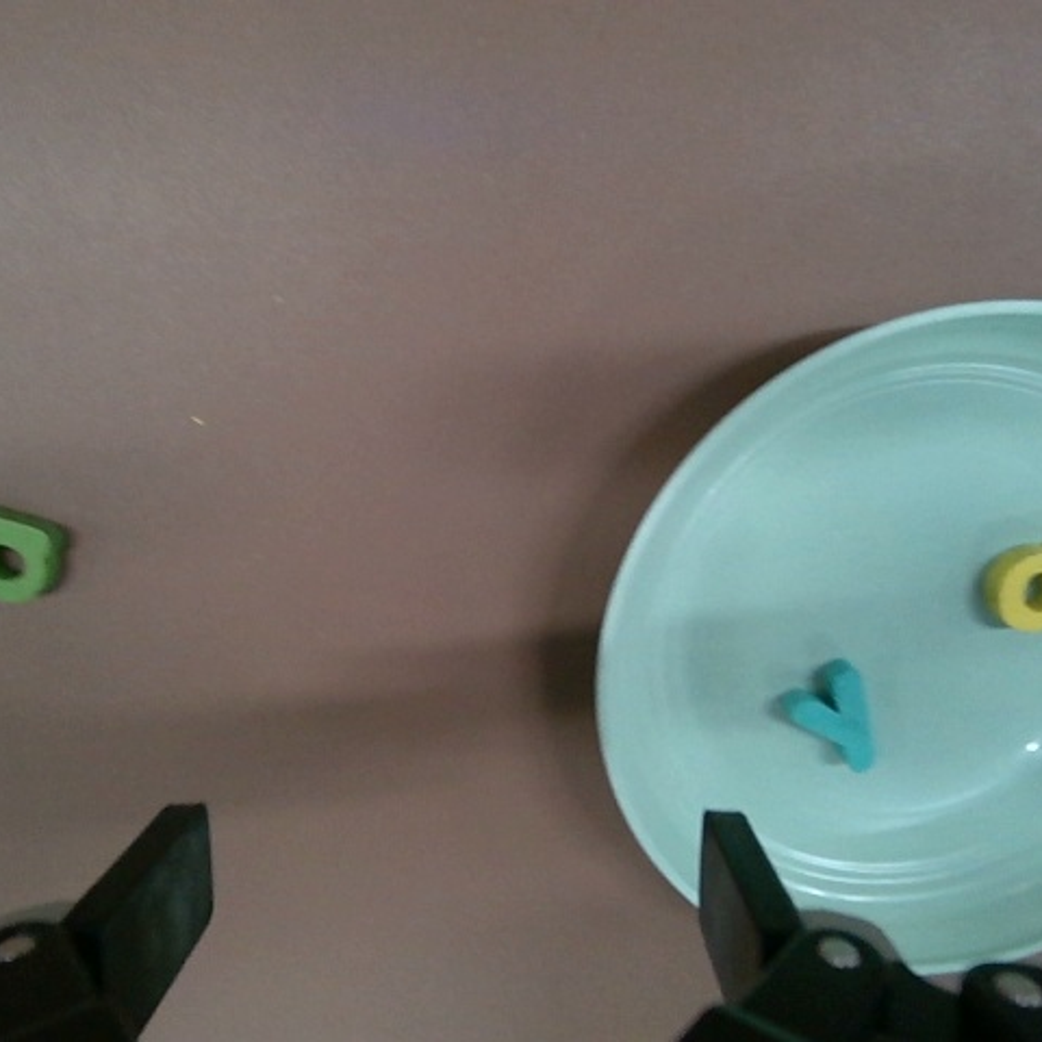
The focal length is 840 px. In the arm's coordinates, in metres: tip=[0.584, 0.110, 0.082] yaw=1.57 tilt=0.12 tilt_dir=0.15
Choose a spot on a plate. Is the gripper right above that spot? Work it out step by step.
Plate: pixel (832, 526)
Spot straight below the gripper: (472, 657)
Error right in the image ≈ 0.102 m
Error up in the image ≈ 0.039 m
Image right, in the arm's axes = (cos(yaw), sin(yaw)) = (cos(1.57), sin(1.57)) = (0.001, 1.000)
Image up, in the arm's axes = (-sin(yaw), cos(yaw)) = (-1.000, 0.001)
Move = error right · image right + error up · image up = 0.102 · (0.001, 1.000) + 0.039 · (-1.000, 0.001) = (-0.039, 0.102) m
Target = tip + move = (0.584, 0.110) + (-0.039, 0.102) = (0.545, 0.212) m
Length of the move = √((-0.039)² + 0.102²) = 0.109 m
Lined up (within 0.02 m)? 0.109 ≥ 0.02, so no
